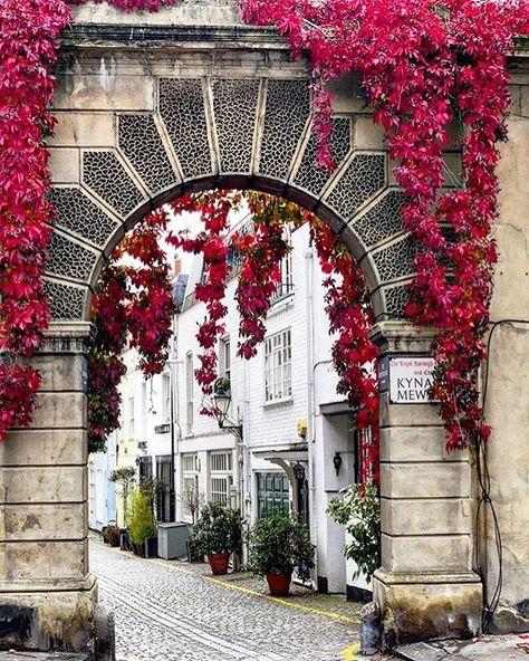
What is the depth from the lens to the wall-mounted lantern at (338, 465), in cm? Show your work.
Opposite edges: (335, 452), (339, 474)
Real span across the line of sight ≈ 36.3 cm
Apparent span = sqrt((339 - 335)^2 + (474 - 452)^2) = 22 px
Focal length ≈ 1260 px
Depth = focal length * real span / apparent span = 1260 * 36.3 / 22 = 2079.0 cm
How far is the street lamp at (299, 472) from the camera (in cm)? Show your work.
Opposite edges: (297, 462), (301, 481)
Real span across the line of sight ≈ 35.4 cm
Apparent span = sqrt((301 - 297)^2 + (481 - 462)^2) = 19 px
Depth = focal length * real span / apparent span = 1260 * 35.4 / 19 = 2347.6 cm
